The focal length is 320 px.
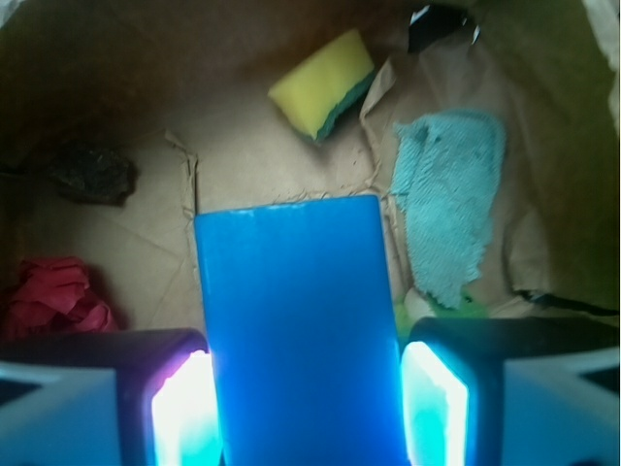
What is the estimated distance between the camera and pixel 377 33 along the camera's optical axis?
0.158m

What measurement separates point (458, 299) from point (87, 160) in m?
0.204

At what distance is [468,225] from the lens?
16.0 centimetres

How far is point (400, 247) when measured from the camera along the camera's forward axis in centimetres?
17.5

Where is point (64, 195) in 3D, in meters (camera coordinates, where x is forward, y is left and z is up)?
(0.186, 0.140, 0.025)

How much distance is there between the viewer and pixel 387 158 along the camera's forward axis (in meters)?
0.174

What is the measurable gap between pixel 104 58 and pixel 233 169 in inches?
3.25

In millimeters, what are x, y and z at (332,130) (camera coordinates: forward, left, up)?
(185, -22, 62)

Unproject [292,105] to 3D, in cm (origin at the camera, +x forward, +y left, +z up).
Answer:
(14.6, 0.1, 6.1)

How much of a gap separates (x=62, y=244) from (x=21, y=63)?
3.98 inches

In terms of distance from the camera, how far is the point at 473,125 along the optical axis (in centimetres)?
15.1

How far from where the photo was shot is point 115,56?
14.5cm

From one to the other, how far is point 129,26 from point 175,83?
40 mm

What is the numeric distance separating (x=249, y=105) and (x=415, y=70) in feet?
0.311

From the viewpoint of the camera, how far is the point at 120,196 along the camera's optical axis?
0.606ft

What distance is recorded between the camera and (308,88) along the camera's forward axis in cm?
14.4

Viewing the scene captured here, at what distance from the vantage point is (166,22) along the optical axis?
140 mm

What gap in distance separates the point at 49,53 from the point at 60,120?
4.8 cm
